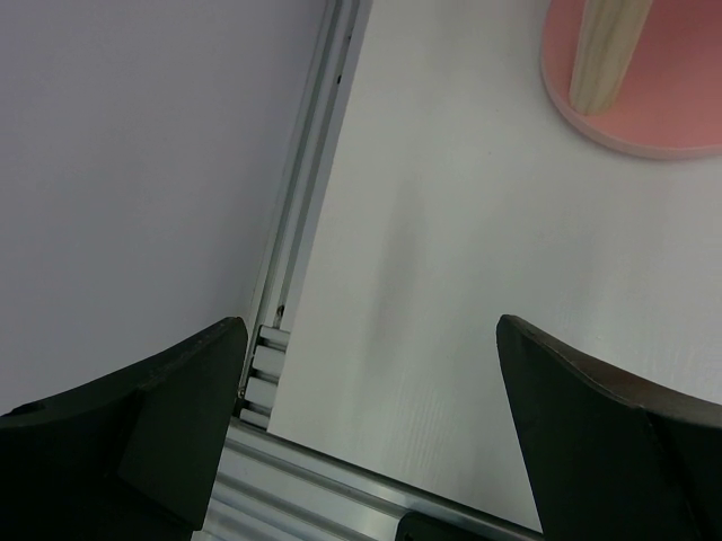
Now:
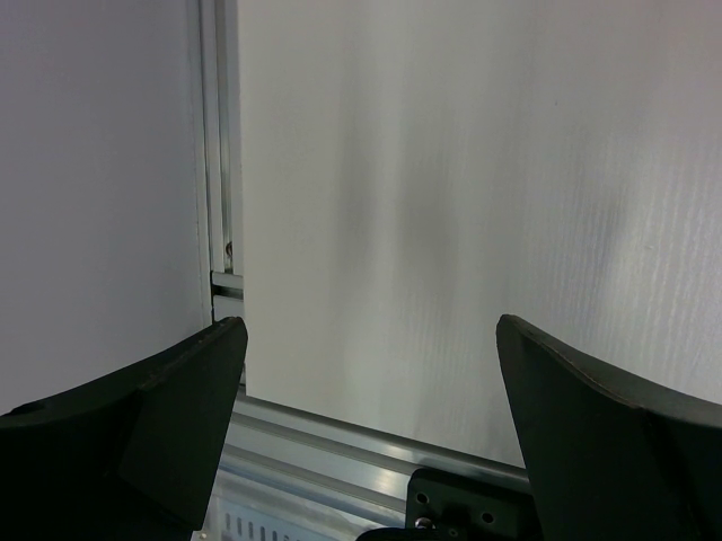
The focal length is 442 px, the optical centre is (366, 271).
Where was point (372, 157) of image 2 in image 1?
[411, 253]
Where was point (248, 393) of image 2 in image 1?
[268, 431]
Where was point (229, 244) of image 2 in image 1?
[281, 307]
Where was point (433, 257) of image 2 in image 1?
[445, 329]
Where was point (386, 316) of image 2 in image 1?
[402, 371]
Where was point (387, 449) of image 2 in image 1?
[383, 491]
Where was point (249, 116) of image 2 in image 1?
[327, 214]
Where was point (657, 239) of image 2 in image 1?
[603, 332]
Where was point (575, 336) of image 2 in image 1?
hidden
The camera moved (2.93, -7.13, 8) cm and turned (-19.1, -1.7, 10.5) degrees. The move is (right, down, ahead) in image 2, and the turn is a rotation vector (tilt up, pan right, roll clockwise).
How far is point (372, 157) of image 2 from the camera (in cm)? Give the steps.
In image 1: (411, 253)
Lens distortion: small
Corrected for the turn = (411, 253) rotated by (19.1, 1.7, -10.5) degrees = (410, 88)
Shift in y = 88 - 157 = -69 px
Pixels from centre = 88 - 271 = -183 px
Depth = (focal length * move down - pixels from centre * move ahead) / shift = (442 * (-7.13) - (-183) * 8) / (-69) = (-3151.46 - (-1464)) / (-69) = -1687.46 / (-69) = 24.5 cm
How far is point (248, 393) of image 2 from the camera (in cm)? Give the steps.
In image 1: (268, 431)
Lens distortion: small
Corrected for the turn = (268, 431) rotated by (19.1, 1.7, -10.5) degrees = (303, 290)
Shift in y = 290 - 393 = -103 px
Pixels from centre = 290 - 271 = 19 px
Depth = (focal length * move down - pixels from centre * move ahead) / shift = (442 * (-7.13) - 19 * 8) / (-103) = (-3151.46 - 152) / (-103) = -3303.46 / (-103) = 32.1 cm
